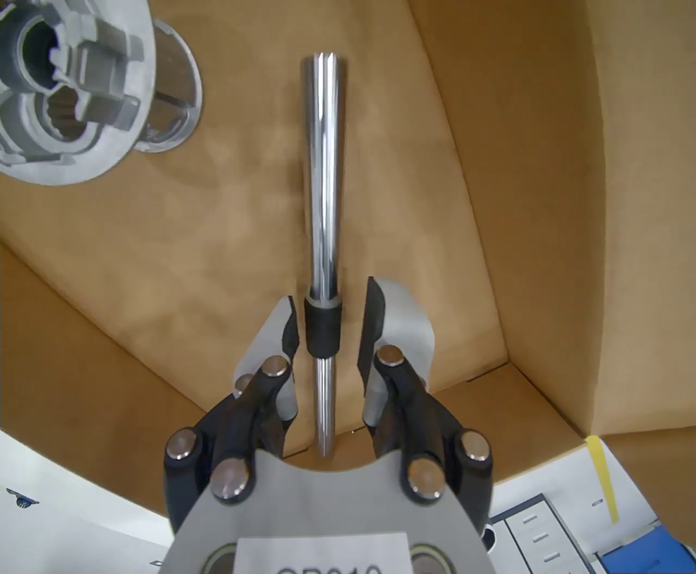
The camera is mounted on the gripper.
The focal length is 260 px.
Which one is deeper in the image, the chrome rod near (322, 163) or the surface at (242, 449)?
the chrome rod near (322, 163)
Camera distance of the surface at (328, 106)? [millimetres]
77 mm
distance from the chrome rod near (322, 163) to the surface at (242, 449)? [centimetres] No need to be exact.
9 cm
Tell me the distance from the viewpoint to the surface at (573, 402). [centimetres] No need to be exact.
12 cm
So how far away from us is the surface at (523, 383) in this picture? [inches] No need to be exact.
6 in
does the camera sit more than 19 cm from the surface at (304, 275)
no
